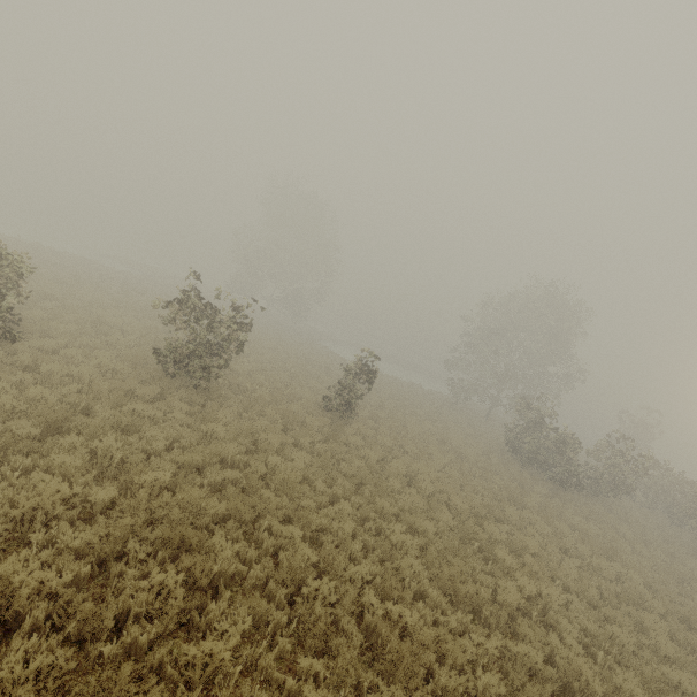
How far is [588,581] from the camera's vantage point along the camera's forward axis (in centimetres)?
985

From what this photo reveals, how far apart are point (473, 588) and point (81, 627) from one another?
260 inches

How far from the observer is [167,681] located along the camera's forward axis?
4350 mm

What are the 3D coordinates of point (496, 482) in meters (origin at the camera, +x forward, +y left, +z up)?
(16.58, -6.71, -6.08)

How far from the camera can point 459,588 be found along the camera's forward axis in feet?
24.7

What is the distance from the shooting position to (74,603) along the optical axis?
4652 millimetres

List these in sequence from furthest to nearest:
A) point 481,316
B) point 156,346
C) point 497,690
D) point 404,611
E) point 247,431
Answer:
point 481,316, point 156,346, point 247,431, point 404,611, point 497,690

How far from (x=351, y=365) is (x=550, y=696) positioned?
38.2ft

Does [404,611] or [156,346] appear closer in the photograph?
[404,611]

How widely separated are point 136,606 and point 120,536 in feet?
4.93

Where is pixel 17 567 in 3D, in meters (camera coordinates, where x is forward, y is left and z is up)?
(4.44, 3.90, -2.59)

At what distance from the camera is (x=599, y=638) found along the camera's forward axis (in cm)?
787

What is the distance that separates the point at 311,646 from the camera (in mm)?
5369

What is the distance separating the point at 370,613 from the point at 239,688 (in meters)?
2.37

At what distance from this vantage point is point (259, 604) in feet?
17.9

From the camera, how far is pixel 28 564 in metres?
4.86

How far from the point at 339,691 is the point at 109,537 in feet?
13.2

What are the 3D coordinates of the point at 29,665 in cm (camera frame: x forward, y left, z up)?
(359, 304, -303)

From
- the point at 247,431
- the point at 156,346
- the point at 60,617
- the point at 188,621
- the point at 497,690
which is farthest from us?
the point at 156,346

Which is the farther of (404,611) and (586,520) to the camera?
(586,520)

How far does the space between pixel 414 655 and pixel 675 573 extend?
1524cm

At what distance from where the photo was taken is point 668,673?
7524 mm

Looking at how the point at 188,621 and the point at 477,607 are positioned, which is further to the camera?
the point at 477,607
